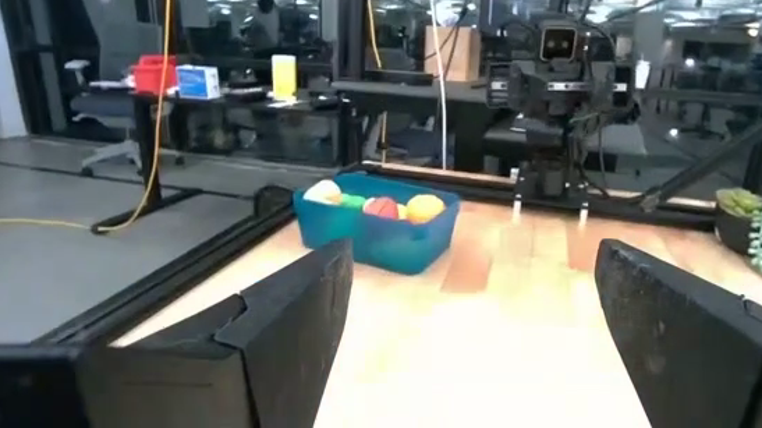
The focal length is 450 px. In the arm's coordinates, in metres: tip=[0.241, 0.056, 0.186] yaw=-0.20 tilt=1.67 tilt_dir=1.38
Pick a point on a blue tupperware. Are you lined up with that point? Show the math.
Blue tupperware: pixel (399, 246)
Where the gripper would land if lowered vertically: below the image
Gap right in the image ≈ -0.040 m
Gap up in the image ≈ 0.370 m
Image right, in the arm's axes = (cos(yaw), sin(yaw)) = (cos(-0.20), sin(-0.20)) = (0.980, -0.199)
Image up, in the arm's axes = (-sin(yaw), cos(yaw)) = (0.199, 0.980)
Move = gap right * image right + gap up * image up = -0.040 * (0.980, -0.199) + 0.370 * (0.199, 0.980) = (0.034, 0.371) m
Target = tip + move = (0.241, 0.056) + (0.034, 0.371) = (0.275, 0.427) m
Distance to move = sqrt(0.034^2 + 0.371^2) = 0.373 m
Lined up (within 0.02 m)? 0.373 >= 0.02, so no
